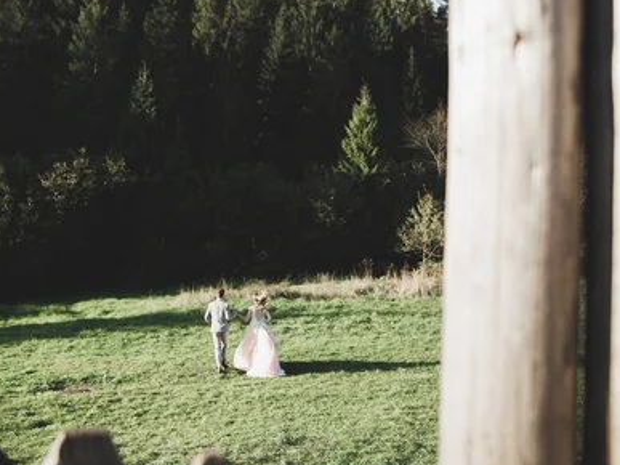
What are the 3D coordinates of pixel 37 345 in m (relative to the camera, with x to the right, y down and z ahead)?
(-5.08, 2.11, 13.63)

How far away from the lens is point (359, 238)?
29998 millimetres

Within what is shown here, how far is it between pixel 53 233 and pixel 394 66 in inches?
952

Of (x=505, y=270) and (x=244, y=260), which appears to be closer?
(x=505, y=270)

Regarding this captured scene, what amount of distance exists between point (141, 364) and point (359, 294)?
8.40m

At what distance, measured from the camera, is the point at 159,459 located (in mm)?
6614

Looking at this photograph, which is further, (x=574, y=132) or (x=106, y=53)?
(x=106, y=53)

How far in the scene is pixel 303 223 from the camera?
29.2m

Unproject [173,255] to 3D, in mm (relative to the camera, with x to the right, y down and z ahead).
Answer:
(-5210, 886, 28267)

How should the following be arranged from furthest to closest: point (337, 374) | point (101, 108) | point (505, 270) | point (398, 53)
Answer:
point (398, 53), point (101, 108), point (337, 374), point (505, 270)

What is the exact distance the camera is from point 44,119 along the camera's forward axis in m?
32.1

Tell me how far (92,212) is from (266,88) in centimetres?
1335

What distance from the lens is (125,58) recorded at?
34573 millimetres

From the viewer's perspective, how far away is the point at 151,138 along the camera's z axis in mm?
31642

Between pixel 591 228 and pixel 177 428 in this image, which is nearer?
pixel 591 228

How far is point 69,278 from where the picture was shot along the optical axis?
88.3ft

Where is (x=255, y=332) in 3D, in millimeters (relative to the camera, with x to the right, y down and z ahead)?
(-808, 1478, 10985)

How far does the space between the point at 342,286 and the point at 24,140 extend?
1822cm

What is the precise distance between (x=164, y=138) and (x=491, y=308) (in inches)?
1252

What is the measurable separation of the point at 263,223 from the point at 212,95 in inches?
401

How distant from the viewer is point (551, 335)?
3.85 feet

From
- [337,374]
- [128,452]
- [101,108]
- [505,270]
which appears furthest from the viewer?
[101,108]

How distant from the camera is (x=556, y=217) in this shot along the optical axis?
3.83 feet
